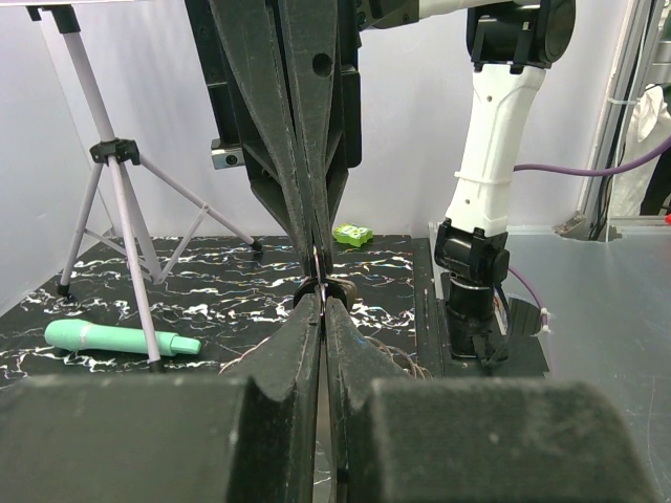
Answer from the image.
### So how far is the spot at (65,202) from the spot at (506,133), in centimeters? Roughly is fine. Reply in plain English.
The spot at (506,133) lies at a distance from the spot at (65,202) of about 86 cm.

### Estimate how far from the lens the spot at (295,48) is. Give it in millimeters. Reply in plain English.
The camera sees the spot at (295,48) at a depth of 156 mm.

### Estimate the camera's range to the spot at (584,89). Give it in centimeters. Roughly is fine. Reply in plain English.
From the lens, the spot at (584,89) is about 69 cm away.

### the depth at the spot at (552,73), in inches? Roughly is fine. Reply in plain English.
The camera sees the spot at (552,73) at a depth of 27 in.

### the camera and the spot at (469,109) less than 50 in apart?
Yep

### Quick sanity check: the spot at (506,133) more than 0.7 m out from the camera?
Nope

